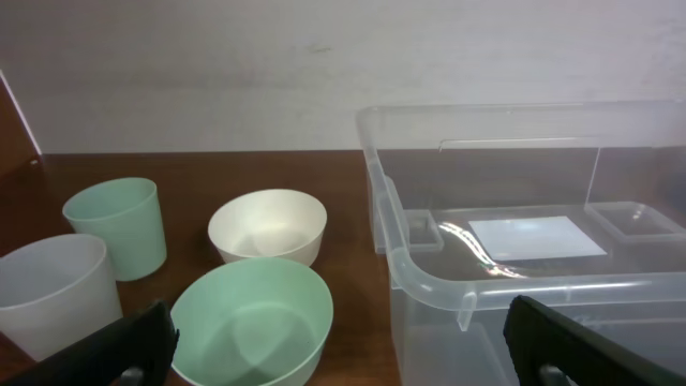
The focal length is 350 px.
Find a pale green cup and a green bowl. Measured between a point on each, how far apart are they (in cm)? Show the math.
Pale green cup: pixel (122, 224), depth: about 30.7 cm
Green bowl: pixel (253, 312), depth: about 30.6 cm
Difference in the image plane: about 14.0 cm
Depth difference = 30.7 - 30.6 = 0.1 cm
Straight-line distance = sqrt(difference in the image plane^2 + depth difference^2) = sqrt(14.0^2 + 0.1^2) = 14.0 cm
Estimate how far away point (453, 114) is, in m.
0.383
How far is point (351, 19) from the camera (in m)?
0.530
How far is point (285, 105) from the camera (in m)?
0.597
